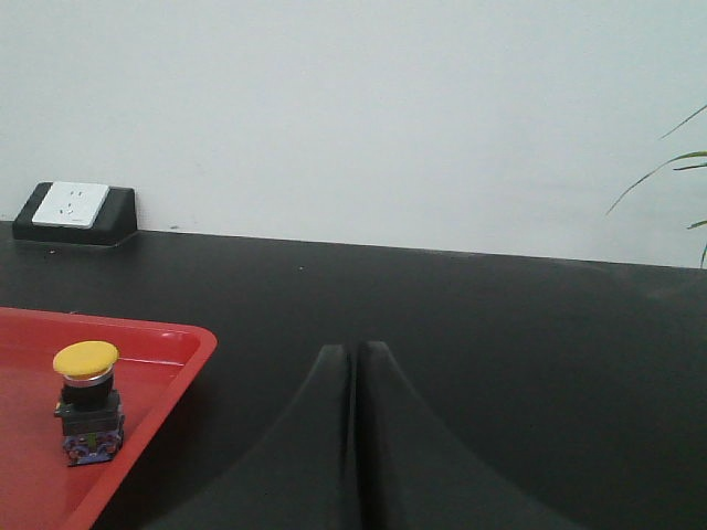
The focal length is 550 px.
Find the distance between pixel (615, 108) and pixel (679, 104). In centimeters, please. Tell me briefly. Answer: About 9.0 cm.
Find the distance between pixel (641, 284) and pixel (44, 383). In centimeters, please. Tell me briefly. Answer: About 73.4 cm.
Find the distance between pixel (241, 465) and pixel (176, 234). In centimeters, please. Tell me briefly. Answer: About 84.7 cm.
